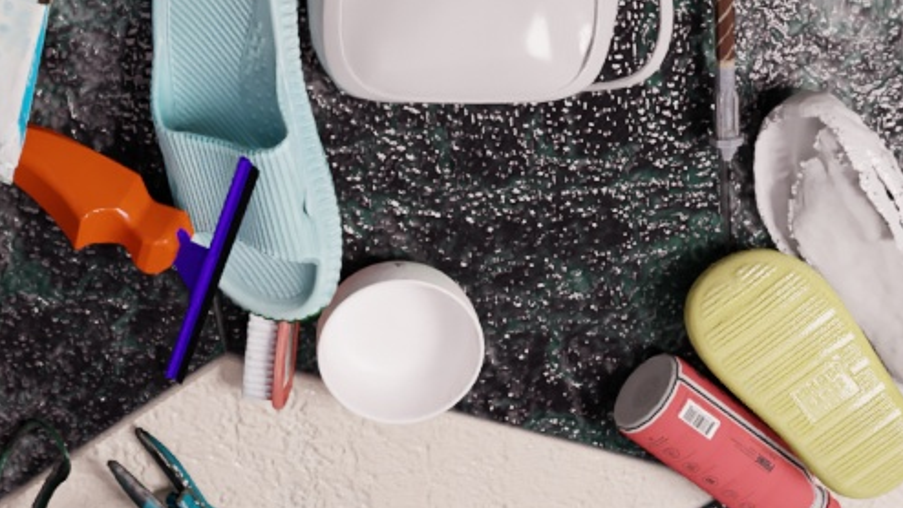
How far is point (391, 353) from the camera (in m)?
1.042
